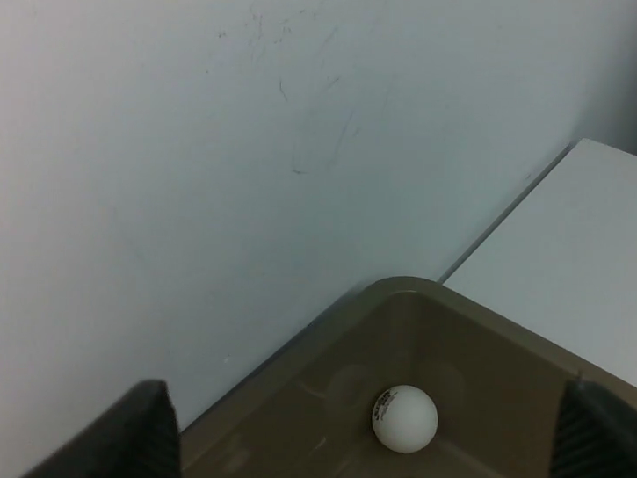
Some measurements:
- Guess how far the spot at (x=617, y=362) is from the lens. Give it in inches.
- About 24.1 in.
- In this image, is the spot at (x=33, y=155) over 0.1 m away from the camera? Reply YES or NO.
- YES.
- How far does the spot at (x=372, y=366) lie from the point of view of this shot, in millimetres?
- About 464 mm.
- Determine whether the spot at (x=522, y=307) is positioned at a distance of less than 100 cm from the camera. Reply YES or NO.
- YES.
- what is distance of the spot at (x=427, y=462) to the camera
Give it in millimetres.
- About 490 mm.
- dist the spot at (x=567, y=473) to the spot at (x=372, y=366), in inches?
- About 14.0 in.
